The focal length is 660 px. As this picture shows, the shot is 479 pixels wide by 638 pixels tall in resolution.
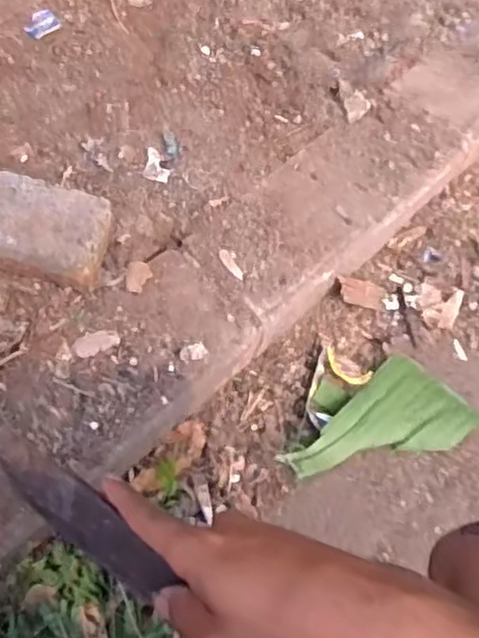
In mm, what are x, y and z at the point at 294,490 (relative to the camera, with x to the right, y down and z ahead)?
(55, 188, 824)

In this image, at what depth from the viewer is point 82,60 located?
0.93 metres

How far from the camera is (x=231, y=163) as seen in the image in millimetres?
866

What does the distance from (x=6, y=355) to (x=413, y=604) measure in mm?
502

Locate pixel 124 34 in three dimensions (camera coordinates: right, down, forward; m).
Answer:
(-0.176, -0.444, 0.964)

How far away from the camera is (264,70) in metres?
0.96

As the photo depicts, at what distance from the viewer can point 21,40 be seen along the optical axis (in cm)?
92.8

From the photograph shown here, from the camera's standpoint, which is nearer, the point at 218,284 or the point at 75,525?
the point at 75,525

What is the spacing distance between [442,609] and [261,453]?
51.1 centimetres

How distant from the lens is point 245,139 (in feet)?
2.92

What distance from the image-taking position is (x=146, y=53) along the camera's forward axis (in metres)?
0.95

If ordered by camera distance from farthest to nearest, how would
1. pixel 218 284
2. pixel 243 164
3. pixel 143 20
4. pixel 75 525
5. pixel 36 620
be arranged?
1. pixel 143 20
2. pixel 243 164
3. pixel 218 284
4. pixel 36 620
5. pixel 75 525

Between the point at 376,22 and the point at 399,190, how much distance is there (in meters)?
0.34

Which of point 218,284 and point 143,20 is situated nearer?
point 218,284

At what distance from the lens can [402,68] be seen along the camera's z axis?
991mm

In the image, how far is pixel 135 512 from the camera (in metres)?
0.38

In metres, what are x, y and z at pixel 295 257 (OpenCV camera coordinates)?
(0.062, -0.077, 0.811)

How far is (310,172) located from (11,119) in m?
0.42

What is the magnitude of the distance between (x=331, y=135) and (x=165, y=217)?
0.27 metres

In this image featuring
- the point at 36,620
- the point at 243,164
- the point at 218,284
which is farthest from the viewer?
the point at 243,164

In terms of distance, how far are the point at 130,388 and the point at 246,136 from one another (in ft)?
1.28
